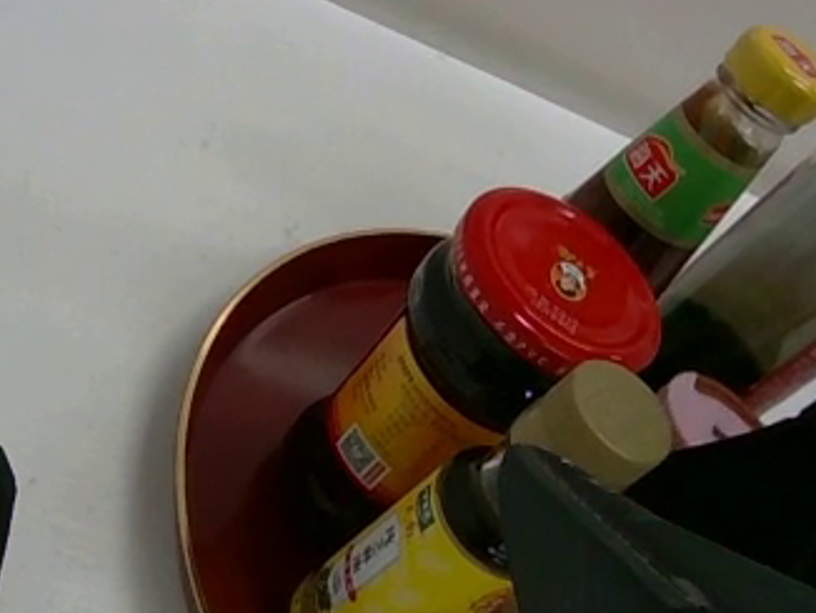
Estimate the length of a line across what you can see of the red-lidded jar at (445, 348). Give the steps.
Real size ~ 12.9 cm
Edges: (292, 436), (620, 248)
Size in the image = sqrt((620 - 292)**2 + (436 - 248)**2) = 378 px
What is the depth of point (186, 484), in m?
0.32
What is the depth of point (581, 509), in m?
0.11
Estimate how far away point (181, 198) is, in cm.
43.0
